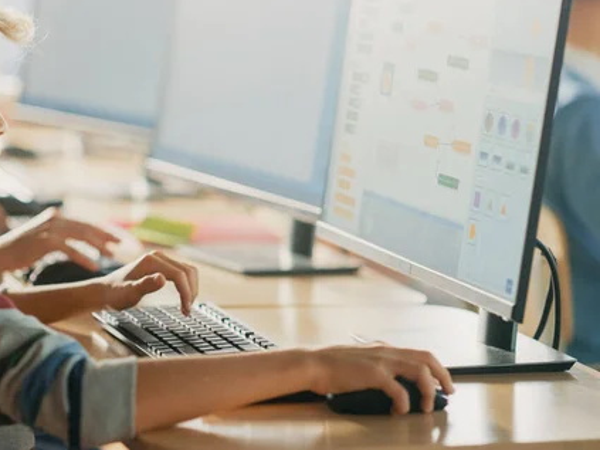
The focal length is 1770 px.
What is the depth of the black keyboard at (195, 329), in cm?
181.3
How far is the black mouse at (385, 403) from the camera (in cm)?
158.0
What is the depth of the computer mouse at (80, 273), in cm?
210.7
